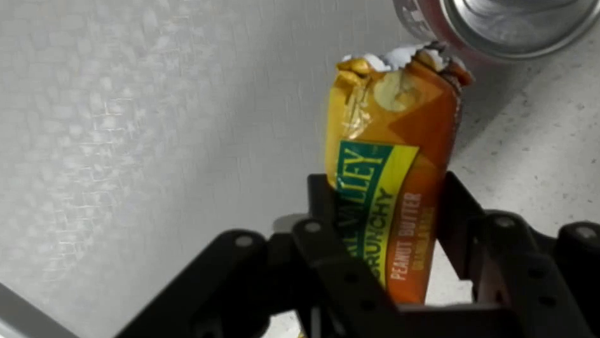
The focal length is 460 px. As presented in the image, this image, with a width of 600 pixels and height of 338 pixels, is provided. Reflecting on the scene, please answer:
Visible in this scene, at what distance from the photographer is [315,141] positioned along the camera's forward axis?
267 millimetres

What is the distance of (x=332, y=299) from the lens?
0.298ft

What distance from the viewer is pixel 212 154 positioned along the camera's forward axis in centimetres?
27.4

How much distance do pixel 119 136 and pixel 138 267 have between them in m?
0.09

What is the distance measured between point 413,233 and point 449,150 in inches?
1.20

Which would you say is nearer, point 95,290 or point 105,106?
point 105,106

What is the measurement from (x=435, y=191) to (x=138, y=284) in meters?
0.23

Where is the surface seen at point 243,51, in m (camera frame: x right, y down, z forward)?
(-0.031, -0.065, 0.253)

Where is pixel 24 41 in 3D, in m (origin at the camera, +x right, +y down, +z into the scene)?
(-0.157, -0.073, 0.261)

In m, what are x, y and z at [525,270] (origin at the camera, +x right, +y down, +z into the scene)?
(0.047, 0.021, 0.098)

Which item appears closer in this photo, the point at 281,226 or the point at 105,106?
the point at 281,226

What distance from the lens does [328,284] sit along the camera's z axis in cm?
9.5

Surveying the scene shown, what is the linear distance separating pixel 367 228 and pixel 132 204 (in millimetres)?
184

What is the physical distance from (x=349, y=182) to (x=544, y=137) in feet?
0.54

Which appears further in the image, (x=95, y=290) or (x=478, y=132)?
(x=95, y=290)

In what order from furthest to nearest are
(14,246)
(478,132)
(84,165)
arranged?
(14,246)
(84,165)
(478,132)

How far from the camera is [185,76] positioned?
26.0 cm

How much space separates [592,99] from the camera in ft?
0.83

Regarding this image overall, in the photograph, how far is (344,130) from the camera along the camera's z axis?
145mm

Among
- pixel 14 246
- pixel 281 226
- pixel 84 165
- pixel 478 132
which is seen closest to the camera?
pixel 281 226

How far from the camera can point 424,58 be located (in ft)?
0.46

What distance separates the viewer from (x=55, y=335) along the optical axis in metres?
0.32

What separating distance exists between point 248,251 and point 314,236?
0.058 feet
